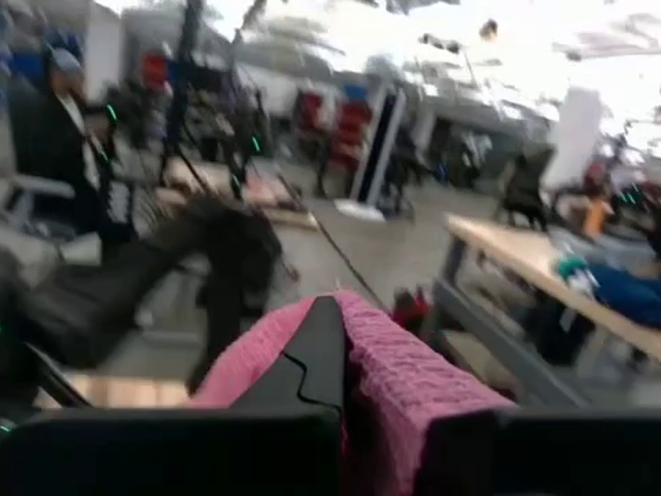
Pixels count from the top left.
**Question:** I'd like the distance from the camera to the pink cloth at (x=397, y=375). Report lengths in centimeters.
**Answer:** 6.7 centimeters

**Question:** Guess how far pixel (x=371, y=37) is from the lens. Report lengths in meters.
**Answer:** 5.131 meters

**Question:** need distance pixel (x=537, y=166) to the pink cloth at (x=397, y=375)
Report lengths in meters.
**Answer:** 4.474 meters

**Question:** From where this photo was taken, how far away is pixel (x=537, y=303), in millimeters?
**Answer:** 1935 millimeters

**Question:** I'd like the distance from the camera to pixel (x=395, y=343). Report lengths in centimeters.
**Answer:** 7.8 centimeters

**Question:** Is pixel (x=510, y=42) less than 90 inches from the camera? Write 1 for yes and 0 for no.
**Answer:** 0

